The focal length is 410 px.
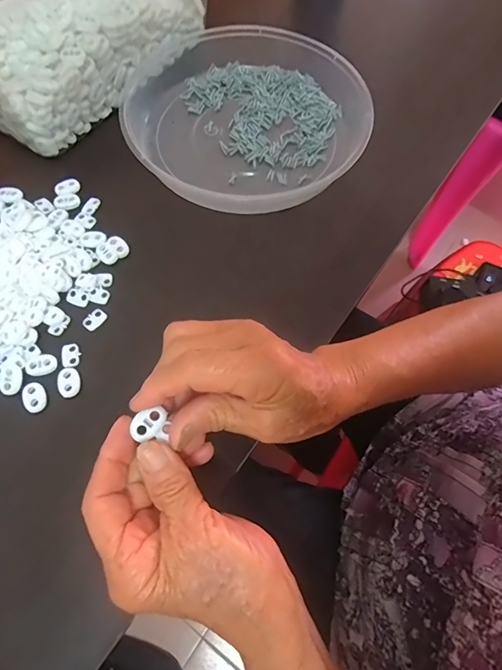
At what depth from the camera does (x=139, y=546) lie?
195 millimetres

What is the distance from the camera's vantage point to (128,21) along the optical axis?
0.384m

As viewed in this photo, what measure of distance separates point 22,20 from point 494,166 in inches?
40.32

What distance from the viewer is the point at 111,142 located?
40.9 cm

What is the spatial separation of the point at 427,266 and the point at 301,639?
122.2cm

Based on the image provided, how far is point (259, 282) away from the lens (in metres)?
0.382

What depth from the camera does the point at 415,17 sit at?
2.039 feet

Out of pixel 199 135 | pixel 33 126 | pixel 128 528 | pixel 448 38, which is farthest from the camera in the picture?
pixel 448 38

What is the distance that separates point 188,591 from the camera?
189 millimetres

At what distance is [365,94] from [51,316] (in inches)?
14.09

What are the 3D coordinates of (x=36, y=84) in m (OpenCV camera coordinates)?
(-0.187, -0.218, 0.358)

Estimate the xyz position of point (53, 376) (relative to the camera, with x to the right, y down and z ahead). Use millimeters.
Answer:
(-149, 31, 309)

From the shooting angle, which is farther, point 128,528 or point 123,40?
point 123,40

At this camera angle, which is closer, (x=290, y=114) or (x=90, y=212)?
(x=90, y=212)

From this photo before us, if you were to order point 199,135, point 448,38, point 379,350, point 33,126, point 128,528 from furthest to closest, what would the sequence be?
point 448,38 > point 199,135 > point 33,126 > point 379,350 > point 128,528

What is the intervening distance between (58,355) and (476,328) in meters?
0.308

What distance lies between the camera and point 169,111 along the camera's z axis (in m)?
0.432

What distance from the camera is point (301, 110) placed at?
439 millimetres

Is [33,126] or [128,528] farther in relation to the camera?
[33,126]

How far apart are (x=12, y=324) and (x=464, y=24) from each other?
0.703 m

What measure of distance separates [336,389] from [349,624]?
241 mm

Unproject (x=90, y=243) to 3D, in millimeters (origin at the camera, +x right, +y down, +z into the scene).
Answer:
(-140, -80, 358)

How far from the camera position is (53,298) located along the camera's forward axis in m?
0.330
